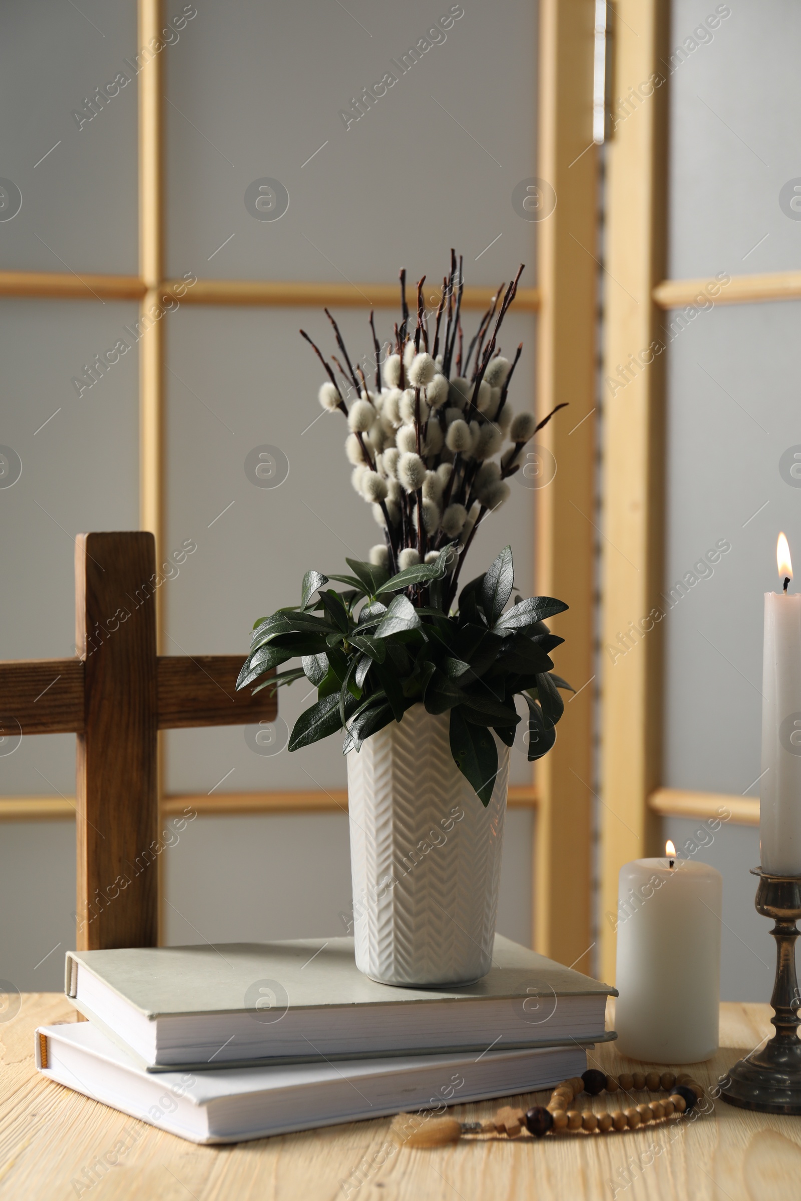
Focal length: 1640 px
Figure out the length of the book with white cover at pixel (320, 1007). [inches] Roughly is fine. 10 in.
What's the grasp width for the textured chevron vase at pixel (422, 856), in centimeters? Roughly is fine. 7 cm.
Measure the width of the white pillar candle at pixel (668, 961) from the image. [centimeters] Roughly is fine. 5 cm.
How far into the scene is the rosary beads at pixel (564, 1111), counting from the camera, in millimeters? 726 mm.
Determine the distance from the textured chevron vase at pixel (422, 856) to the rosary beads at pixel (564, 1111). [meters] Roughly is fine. 0.13 m.
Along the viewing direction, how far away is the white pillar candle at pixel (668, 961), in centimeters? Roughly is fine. 79 cm.
